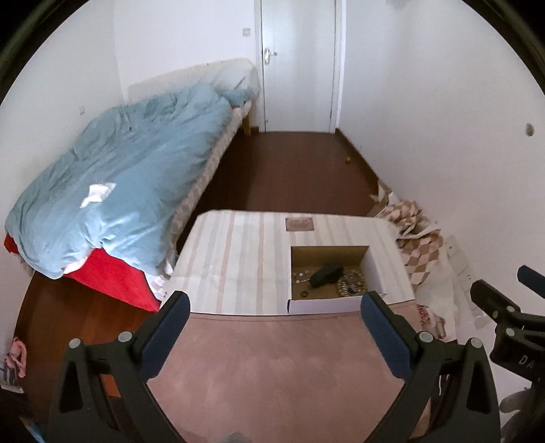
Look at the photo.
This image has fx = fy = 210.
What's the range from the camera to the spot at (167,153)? Depth: 626 mm.
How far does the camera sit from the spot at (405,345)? Somewhere near 61 mm.
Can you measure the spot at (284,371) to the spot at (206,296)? Close to 221 mm.
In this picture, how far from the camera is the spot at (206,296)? Close to 413 mm.
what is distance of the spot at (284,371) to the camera Estimated at 306 mm.
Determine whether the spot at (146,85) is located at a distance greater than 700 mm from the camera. Yes
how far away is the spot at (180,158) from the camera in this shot Roughly 630 mm from the viewpoint.
